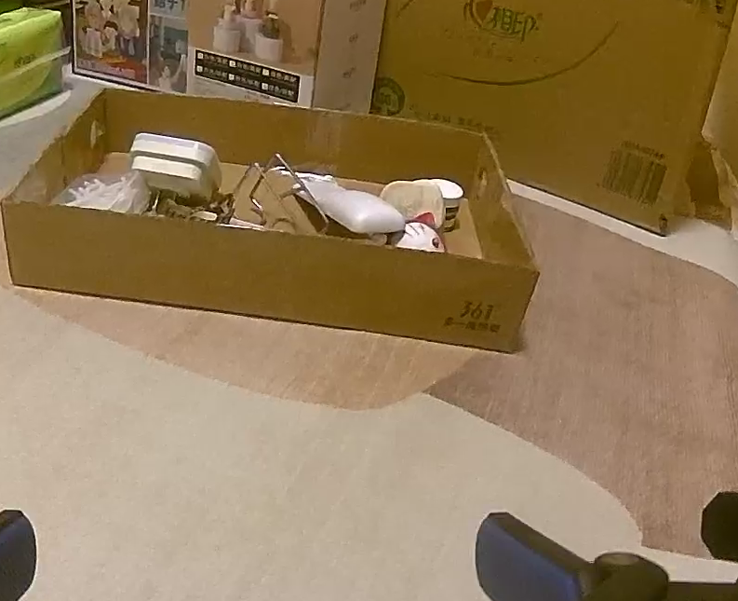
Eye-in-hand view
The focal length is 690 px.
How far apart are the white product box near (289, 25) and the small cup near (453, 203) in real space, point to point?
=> They're about 7.8 inches apart.
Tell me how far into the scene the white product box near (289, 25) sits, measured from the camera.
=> Depth: 21.3 inches.
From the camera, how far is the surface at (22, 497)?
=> Close to 11.7 inches.
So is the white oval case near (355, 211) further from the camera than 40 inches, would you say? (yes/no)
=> no
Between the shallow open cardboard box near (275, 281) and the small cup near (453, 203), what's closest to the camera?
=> Closer: the shallow open cardboard box
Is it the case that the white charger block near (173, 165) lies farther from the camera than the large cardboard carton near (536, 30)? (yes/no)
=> no
